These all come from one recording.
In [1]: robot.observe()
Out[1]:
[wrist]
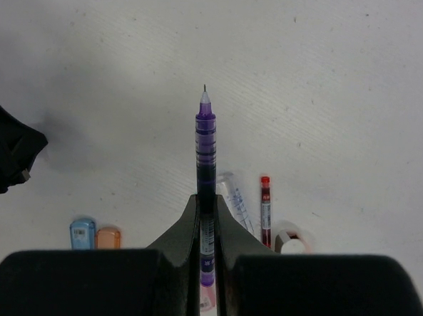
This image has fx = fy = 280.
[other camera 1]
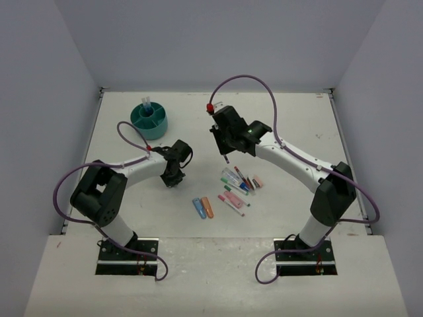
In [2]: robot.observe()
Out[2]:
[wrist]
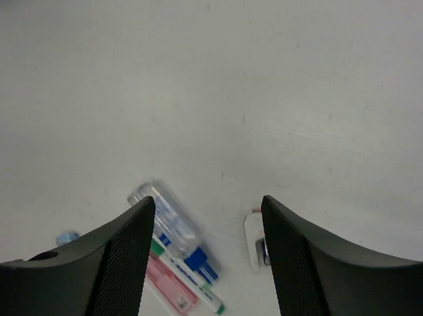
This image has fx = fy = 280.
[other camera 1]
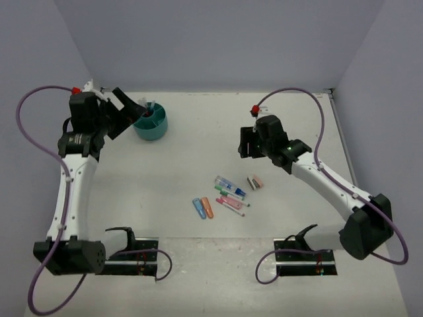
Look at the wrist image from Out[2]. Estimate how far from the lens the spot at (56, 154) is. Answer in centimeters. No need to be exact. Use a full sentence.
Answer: By my estimate, the spot at (56, 154) is 35 cm from the camera.
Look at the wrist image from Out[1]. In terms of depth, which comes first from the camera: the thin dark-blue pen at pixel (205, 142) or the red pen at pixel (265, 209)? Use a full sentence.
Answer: Looking at the thin dark-blue pen at pixel (205, 142) and the red pen at pixel (265, 209), the camera sits closer to the thin dark-blue pen.
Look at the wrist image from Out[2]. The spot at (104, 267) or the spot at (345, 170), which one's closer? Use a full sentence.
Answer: Of the spot at (345, 170) and the spot at (104, 267), nearest the camera position is the spot at (104, 267).
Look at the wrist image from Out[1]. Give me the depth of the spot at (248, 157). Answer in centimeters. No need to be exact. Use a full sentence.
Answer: Looking through the camera, the spot at (248, 157) is about 31 cm away.
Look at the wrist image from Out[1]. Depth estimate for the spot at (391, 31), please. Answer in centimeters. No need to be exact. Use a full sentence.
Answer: The estimated depth of the spot at (391, 31) from the camera is 29 cm.
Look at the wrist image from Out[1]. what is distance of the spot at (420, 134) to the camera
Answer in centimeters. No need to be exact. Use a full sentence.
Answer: By my estimate, the spot at (420, 134) is 30 cm from the camera.
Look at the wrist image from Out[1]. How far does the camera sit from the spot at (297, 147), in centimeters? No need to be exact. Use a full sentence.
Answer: By my estimate, the spot at (297, 147) is 31 cm from the camera.
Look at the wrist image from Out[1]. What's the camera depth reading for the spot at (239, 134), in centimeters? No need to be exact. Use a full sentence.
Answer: The spot at (239, 134) has a depth from the camera of 30 cm.
